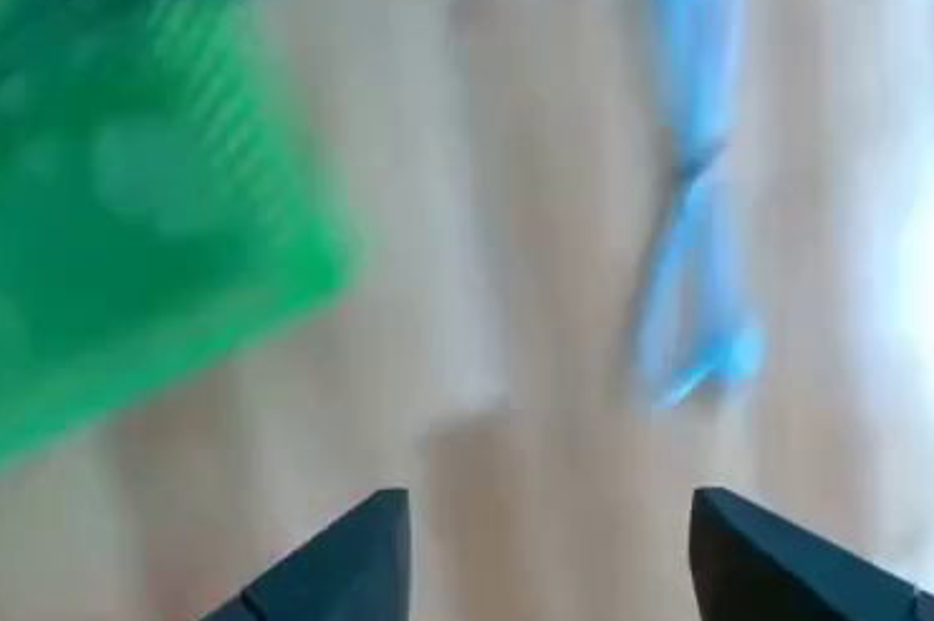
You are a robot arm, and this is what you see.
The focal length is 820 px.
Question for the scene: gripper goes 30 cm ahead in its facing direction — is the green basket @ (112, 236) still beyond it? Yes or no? No.
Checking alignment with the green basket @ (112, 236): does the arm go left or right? Left.
